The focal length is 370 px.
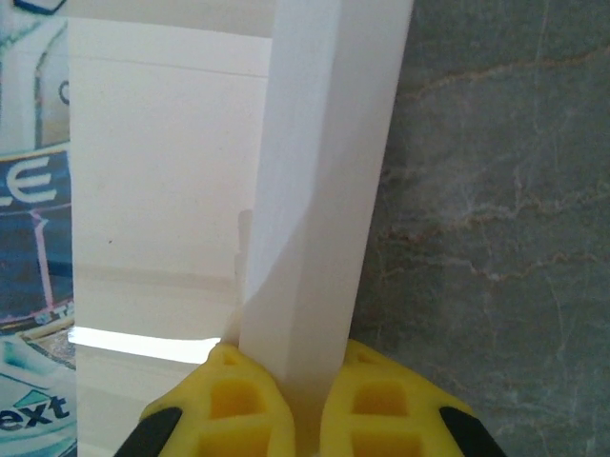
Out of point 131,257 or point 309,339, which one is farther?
point 131,257

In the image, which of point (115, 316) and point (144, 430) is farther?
point (115, 316)

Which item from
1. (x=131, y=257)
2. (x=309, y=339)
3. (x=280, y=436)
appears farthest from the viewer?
(x=131, y=257)

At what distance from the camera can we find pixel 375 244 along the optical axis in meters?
0.094

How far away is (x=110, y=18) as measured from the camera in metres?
0.085

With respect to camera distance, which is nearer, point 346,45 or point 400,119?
point 346,45

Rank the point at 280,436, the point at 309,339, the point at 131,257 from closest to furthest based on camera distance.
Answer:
the point at 280,436 → the point at 309,339 → the point at 131,257

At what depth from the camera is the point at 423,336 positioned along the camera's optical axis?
9.9cm

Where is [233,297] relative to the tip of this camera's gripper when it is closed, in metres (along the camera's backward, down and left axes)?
(-0.004, -0.016, 0.020)

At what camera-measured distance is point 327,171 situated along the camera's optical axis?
68mm

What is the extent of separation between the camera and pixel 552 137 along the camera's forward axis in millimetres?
84

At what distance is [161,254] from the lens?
0.318ft

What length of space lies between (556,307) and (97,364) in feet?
0.412

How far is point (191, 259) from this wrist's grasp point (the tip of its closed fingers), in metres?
0.041

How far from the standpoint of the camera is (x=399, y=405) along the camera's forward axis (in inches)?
2.63

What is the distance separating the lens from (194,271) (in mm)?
97

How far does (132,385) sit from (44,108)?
0.078 metres

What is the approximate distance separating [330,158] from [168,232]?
0.050m

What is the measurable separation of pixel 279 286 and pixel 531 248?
0.206 feet

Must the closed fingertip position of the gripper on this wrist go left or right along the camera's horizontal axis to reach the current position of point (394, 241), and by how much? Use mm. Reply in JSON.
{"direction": "right", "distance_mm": 21}

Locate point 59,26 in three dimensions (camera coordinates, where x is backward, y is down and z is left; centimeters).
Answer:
(-8.6, -4.6, 5.8)

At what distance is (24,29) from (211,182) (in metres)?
0.055

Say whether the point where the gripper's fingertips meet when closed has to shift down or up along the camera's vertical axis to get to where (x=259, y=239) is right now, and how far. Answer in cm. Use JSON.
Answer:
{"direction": "up", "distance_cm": 3.2}

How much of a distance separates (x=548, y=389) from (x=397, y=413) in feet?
0.197

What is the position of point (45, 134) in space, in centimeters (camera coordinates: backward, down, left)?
(-9.2, -2.3, 6.5)

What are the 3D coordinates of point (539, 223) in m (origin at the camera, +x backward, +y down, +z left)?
(-0.089, -0.001, -0.056)

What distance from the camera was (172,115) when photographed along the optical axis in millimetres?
89
